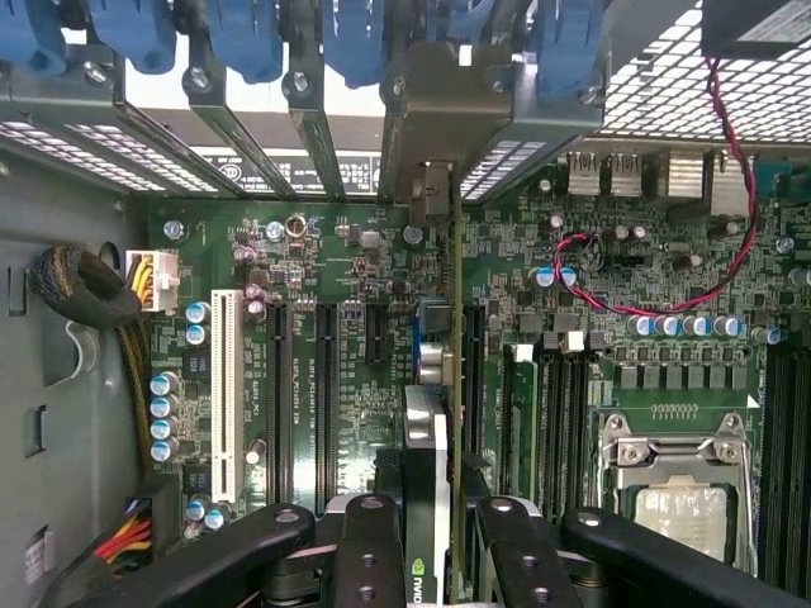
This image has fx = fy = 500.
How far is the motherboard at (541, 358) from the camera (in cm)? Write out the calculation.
Actual size ~ 28.3 cm
Opposite edges: (152, 336), (787, 373)
Apparent size = sqrt((787 - 152)**2 + (373 - 336)**2) = 636 px
Distance from the camera = focal length * actual size / apparent size = 500 * 28.3 / 636 = 22.2 cm
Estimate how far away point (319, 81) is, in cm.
10.3
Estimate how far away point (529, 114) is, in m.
0.107
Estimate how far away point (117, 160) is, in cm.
14.6
